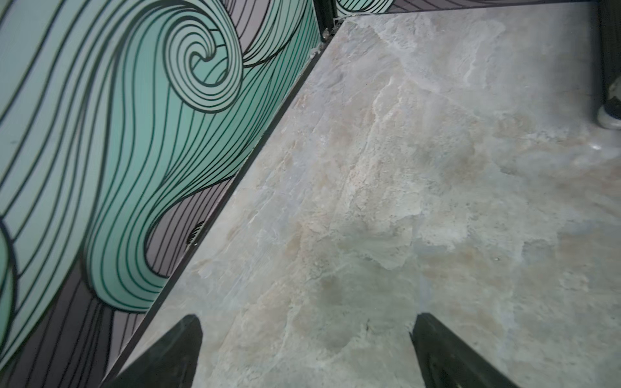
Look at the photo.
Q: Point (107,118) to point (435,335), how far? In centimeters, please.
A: 29 cm.
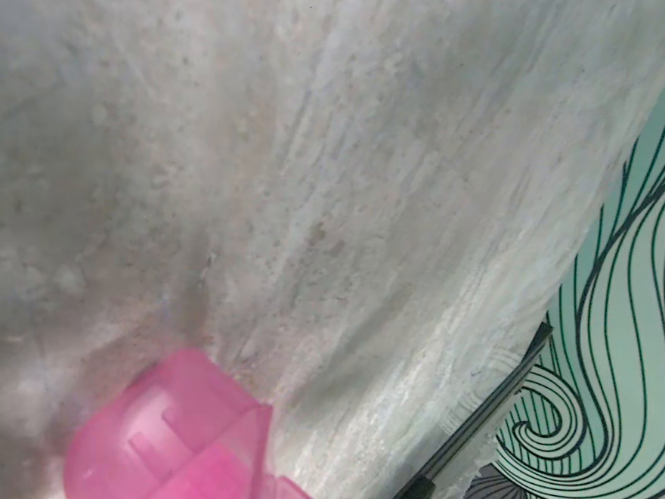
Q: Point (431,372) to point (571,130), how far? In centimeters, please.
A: 12 cm.
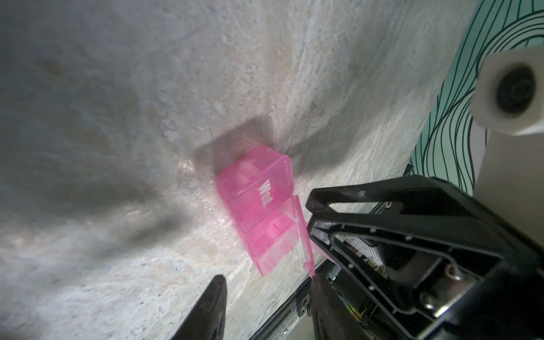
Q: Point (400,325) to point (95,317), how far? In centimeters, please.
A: 16 cm.
